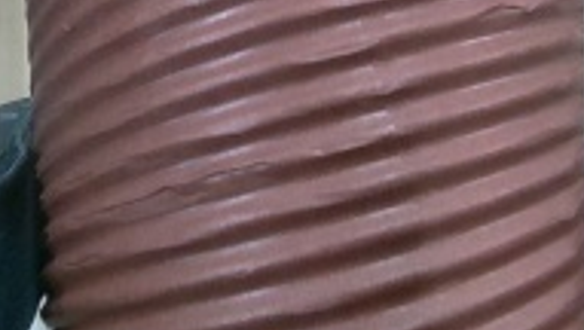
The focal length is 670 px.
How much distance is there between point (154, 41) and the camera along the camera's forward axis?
61 mm

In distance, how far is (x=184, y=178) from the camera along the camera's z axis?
0.202 feet

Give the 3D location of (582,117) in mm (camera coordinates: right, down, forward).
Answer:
(29, -5, 69)

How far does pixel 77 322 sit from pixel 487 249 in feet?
0.140

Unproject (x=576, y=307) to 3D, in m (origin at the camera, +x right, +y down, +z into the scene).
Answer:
(0.028, 0.014, 0.069)

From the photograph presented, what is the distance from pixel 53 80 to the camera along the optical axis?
71 mm

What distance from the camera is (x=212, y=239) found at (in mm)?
61

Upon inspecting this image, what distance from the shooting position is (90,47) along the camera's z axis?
0.216 ft

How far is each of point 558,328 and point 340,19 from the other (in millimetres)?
36

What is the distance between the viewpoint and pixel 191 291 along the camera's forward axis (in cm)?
6.2

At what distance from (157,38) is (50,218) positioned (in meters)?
0.028

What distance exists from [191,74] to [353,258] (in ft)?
0.072

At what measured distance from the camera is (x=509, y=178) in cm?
6.3

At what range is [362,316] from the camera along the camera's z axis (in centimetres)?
6.0

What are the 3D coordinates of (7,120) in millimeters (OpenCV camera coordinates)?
(-37, -6, 84)

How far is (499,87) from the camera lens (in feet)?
0.203
